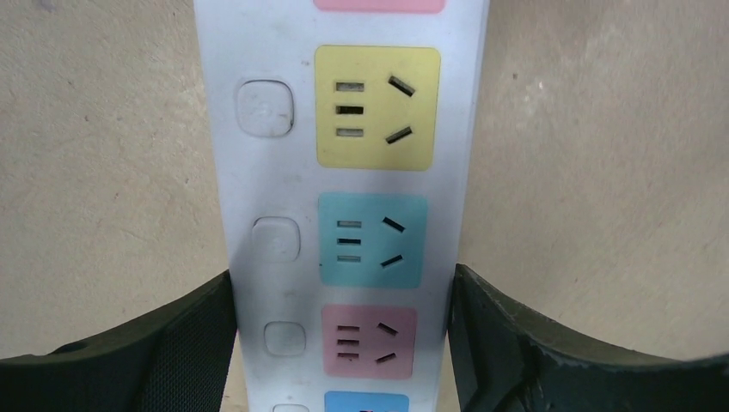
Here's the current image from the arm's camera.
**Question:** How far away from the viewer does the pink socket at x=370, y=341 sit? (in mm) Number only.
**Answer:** 125

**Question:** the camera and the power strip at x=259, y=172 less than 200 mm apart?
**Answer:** Yes

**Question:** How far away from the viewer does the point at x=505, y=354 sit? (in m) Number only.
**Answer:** 0.081

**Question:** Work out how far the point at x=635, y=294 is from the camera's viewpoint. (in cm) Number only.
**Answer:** 16.7

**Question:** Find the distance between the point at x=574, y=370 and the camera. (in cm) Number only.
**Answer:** 5.7

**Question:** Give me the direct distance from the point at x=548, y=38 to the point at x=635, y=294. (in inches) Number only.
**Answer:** 4.8

